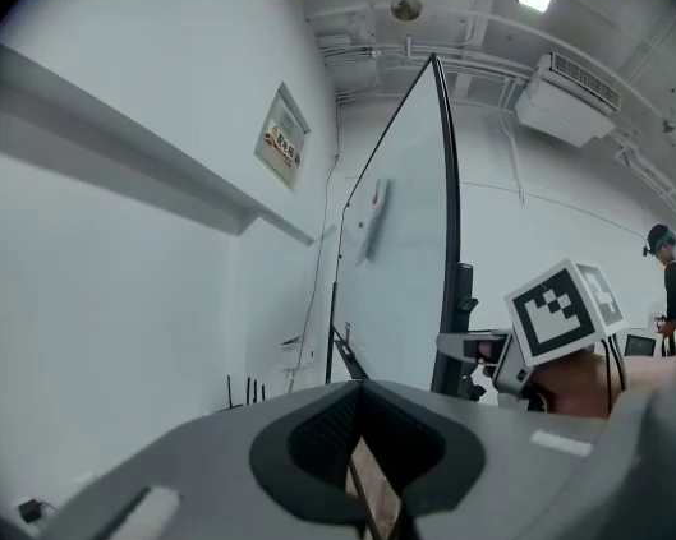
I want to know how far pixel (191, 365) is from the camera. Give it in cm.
70.6 cm
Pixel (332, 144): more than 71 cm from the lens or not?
Yes
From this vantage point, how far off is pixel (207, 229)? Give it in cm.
81.4 cm
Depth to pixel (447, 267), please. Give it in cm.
24.0 cm
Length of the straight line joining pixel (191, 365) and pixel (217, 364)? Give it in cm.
17.1 cm
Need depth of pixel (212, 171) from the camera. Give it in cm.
63.7 cm
